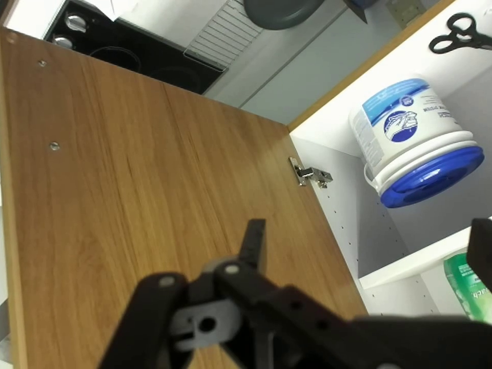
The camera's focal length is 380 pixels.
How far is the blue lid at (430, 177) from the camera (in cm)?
61.2
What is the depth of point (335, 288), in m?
0.559
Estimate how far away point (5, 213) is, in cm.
28.9
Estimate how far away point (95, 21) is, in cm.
94.0
